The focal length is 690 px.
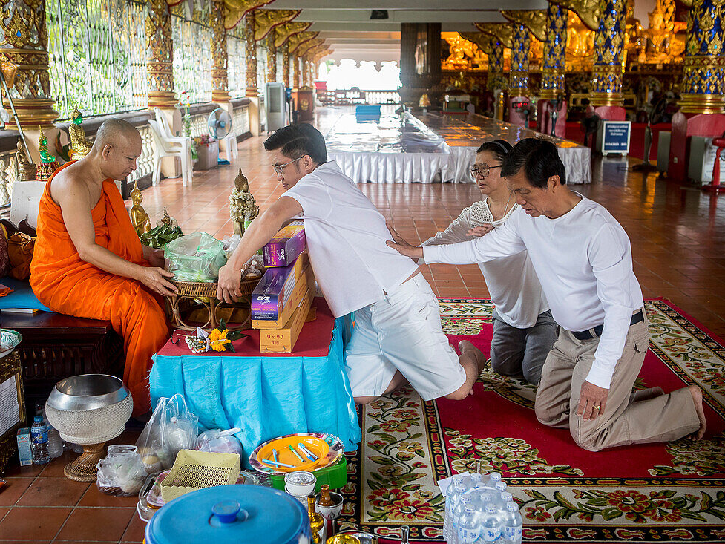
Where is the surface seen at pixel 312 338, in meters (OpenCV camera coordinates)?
(-0.19, 0.26, 2.68)

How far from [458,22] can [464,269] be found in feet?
52.6

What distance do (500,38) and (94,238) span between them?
748 inches

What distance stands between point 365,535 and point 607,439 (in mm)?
1162

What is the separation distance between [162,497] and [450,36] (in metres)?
25.8

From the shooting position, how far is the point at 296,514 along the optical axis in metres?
1.52

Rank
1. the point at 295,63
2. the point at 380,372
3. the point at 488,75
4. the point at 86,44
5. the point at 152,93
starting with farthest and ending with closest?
the point at 295,63 → the point at 488,75 → the point at 152,93 → the point at 86,44 → the point at 380,372

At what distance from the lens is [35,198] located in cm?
411

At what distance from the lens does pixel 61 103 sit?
24.8 feet

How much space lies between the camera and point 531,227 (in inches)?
105

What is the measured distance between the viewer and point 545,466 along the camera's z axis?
2563 millimetres

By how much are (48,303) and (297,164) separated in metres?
1.27

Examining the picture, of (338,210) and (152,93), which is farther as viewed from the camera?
(152,93)

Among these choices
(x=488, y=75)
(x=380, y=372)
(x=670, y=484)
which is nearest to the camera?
(x=670, y=484)

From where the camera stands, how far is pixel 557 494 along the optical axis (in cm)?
238

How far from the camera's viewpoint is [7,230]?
3630mm

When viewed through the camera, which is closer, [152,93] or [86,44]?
[86,44]

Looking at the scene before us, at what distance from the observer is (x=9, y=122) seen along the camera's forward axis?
5.61 meters

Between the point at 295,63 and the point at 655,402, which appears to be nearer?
the point at 655,402

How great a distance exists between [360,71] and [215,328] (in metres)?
51.5

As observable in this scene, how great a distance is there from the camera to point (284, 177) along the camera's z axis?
103 inches

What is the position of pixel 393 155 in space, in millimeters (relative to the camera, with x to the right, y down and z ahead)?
(449, -1679, 9929)

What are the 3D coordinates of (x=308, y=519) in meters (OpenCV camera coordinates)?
(-0.12, 0.57, 1.58)
